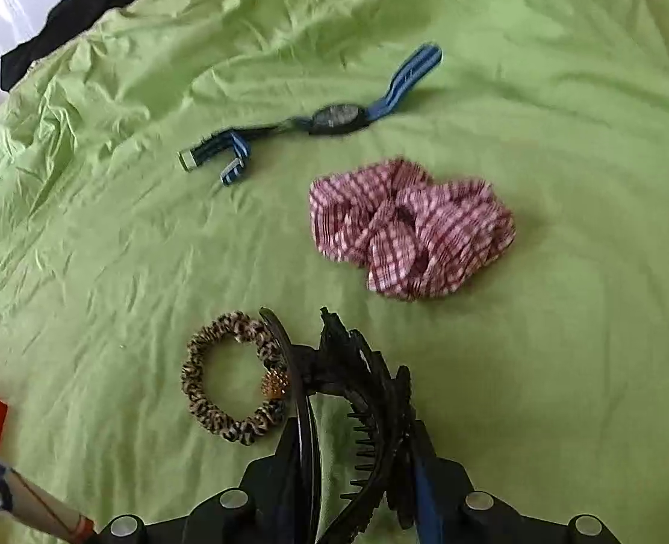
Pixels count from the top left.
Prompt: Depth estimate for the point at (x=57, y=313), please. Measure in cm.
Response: 23.2 centimeters

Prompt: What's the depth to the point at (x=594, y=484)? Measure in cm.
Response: 9.1 centimeters

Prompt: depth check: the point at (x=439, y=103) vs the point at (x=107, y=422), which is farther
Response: the point at (x=439, y=103)

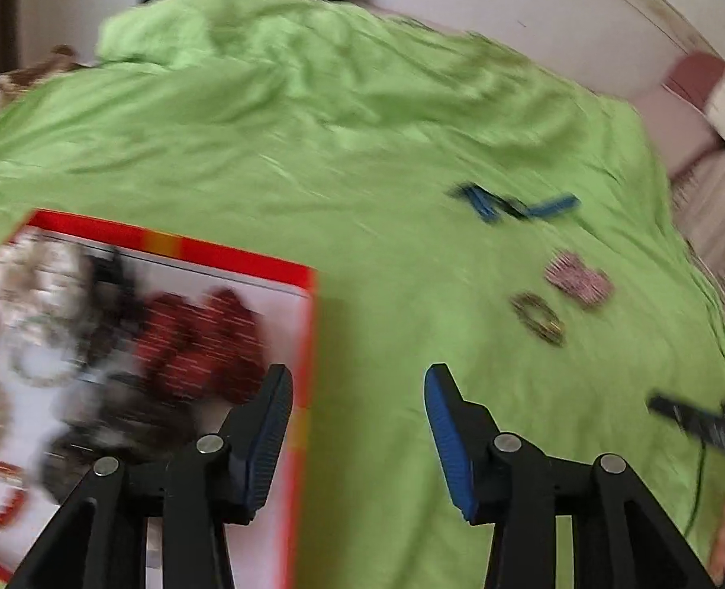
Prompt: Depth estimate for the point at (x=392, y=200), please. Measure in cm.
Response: 40.1 centimeters

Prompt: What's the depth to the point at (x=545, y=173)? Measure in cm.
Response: 53.8 centimeters

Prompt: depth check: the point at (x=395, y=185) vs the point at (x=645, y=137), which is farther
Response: the point at (x=645, y=137)

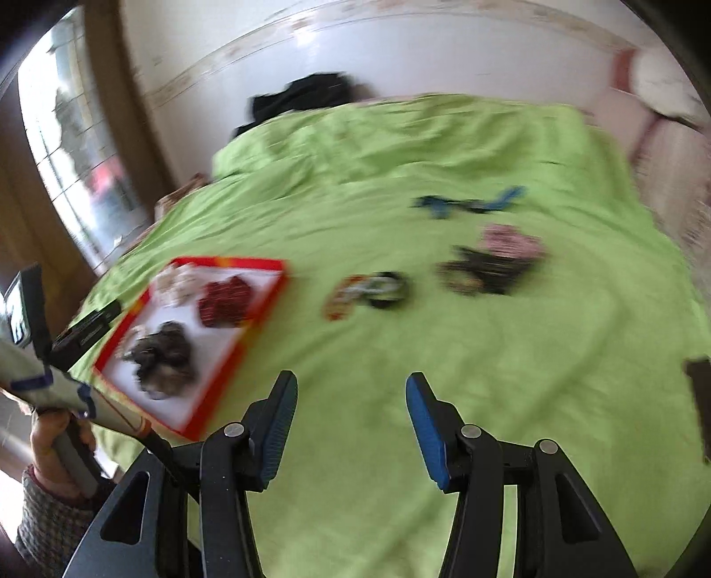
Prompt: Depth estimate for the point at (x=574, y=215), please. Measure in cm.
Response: 34.2 centimeters

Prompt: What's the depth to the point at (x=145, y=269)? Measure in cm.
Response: 47.5 centimeters

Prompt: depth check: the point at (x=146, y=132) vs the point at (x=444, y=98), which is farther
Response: the point at (x=146, y=132)

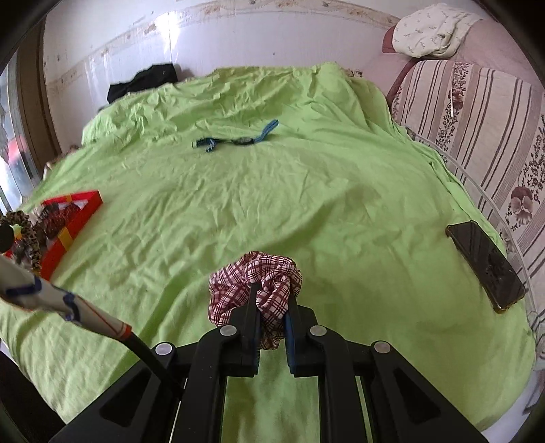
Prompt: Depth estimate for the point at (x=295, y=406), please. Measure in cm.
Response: 11.0 centimeters

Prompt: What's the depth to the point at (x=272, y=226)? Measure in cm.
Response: 25.4 centimeters

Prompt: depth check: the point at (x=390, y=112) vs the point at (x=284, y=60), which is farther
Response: the point at (x=284, y=60)

